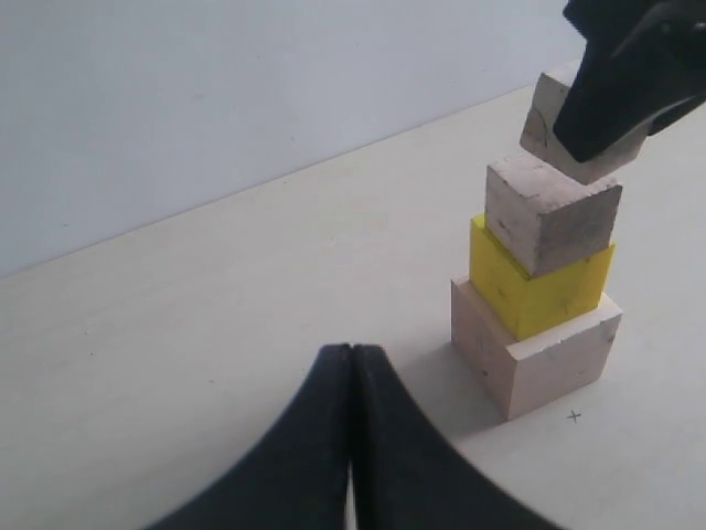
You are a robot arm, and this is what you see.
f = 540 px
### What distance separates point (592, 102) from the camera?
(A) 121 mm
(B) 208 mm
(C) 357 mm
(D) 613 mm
(B)

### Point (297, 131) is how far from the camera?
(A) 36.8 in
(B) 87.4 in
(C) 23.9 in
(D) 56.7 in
(C)

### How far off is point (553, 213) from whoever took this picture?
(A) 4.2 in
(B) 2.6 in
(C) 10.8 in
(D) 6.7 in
(C)

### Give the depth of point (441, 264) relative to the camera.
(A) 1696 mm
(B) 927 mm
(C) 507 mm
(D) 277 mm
(C)

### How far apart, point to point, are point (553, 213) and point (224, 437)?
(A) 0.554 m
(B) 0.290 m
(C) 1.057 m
(B)

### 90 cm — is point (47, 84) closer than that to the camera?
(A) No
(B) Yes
(B)

